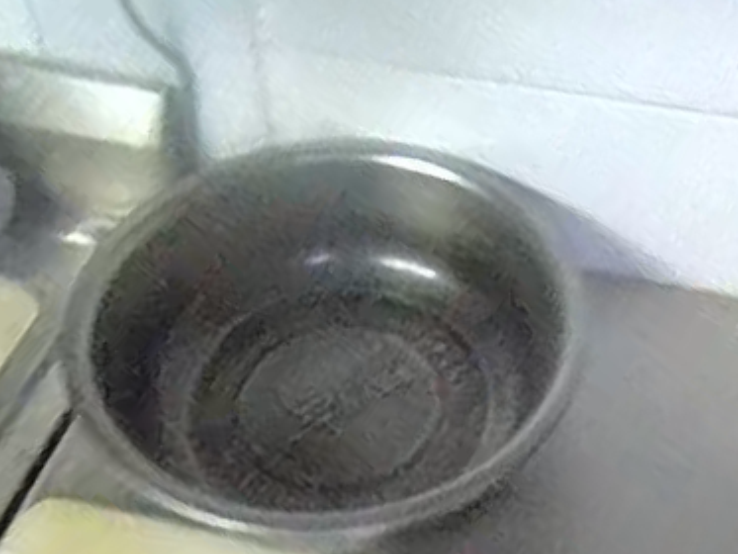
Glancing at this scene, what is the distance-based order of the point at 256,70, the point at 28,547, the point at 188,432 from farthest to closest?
the point at 256,70, the point at 188,432, the point at 28,547

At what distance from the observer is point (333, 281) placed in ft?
2.826

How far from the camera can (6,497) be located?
0.811 meters

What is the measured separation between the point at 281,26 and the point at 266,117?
3.18 inches

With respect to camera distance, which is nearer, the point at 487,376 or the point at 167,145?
the point at 487,376

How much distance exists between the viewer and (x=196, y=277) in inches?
33.48

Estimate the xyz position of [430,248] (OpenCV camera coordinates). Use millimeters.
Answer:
(47, -22, 845)

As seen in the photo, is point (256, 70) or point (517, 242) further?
point (256, 70)

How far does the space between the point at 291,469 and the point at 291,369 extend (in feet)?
0.260

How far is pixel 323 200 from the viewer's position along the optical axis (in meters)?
0.852

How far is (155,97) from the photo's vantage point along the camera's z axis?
939 mm

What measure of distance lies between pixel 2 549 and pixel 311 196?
32.3 cm

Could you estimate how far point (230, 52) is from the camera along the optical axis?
2.959 ft

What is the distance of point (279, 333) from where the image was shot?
85.5cm

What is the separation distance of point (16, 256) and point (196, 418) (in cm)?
27.3

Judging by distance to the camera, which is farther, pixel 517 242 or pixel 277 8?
pixel 277 8

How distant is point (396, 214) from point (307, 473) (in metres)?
0.204

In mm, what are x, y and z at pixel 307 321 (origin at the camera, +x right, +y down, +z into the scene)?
(-47, 34, 860)

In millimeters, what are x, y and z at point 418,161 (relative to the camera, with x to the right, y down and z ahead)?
(38, -88, 829)

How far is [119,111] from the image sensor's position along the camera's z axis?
37.34 inches

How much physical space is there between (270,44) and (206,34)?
0.050 m

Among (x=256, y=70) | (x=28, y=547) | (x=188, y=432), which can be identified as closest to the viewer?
(x=28, y=547)

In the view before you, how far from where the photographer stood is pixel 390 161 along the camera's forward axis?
836mm
